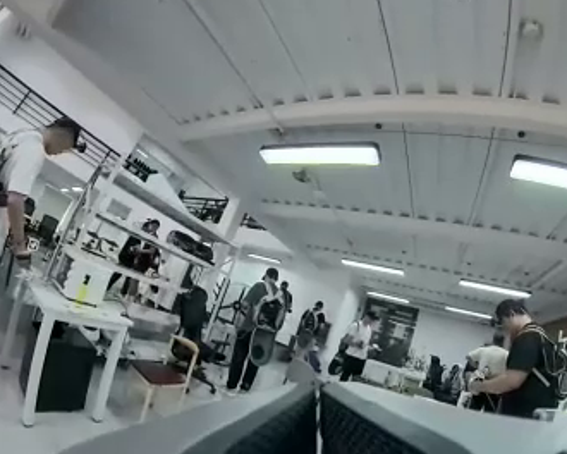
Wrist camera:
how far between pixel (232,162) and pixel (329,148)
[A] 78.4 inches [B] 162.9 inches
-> [A] 78.4 inches
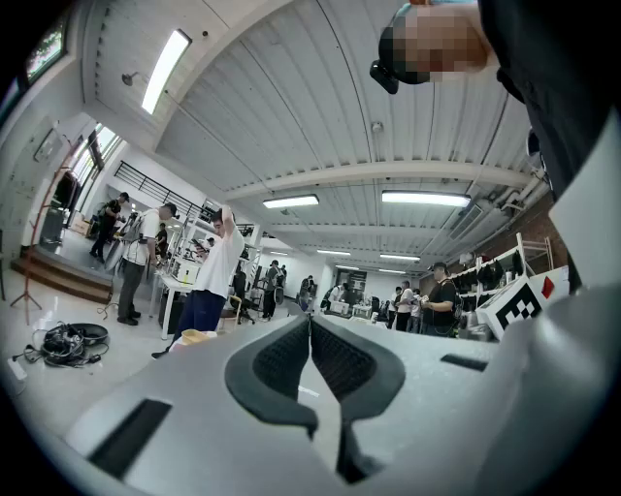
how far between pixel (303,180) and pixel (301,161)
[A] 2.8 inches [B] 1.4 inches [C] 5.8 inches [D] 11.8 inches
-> [D] 11.8 inches
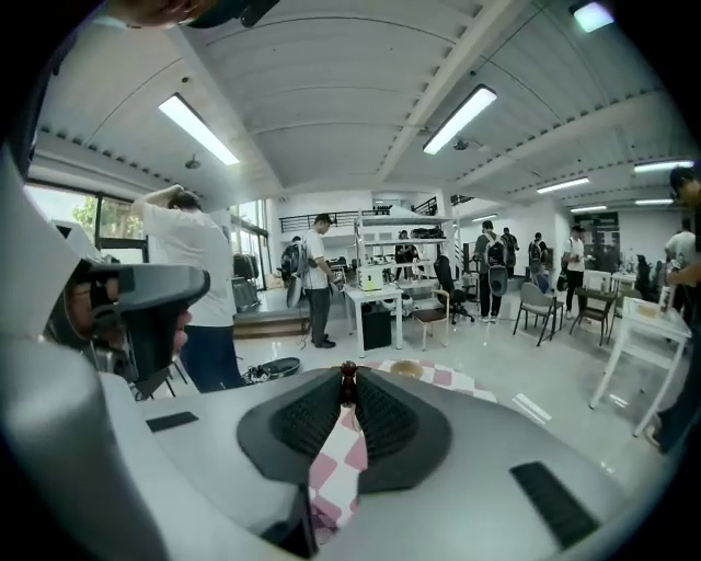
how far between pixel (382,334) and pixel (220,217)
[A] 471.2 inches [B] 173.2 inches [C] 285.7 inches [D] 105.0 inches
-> [B] 173.2 inches
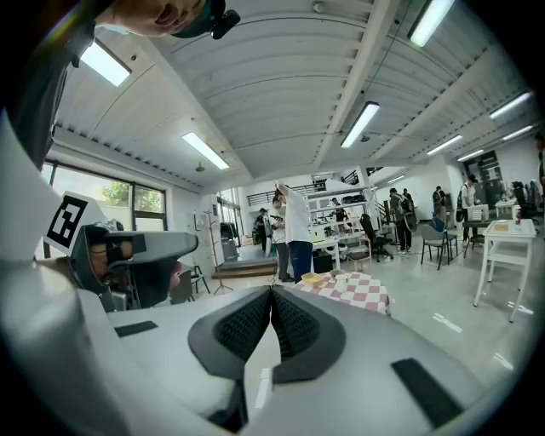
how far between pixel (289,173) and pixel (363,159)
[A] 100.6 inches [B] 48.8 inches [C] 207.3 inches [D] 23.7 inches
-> [A] 100.6 inches
